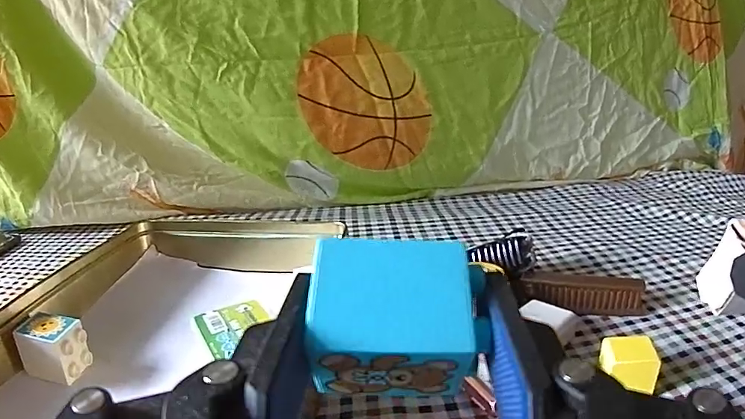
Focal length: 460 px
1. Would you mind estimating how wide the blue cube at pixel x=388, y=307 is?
3.7 centimetres
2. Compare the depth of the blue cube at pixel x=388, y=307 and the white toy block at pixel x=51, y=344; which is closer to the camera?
The blue cube
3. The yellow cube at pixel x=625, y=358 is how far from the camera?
19.6 centimetres
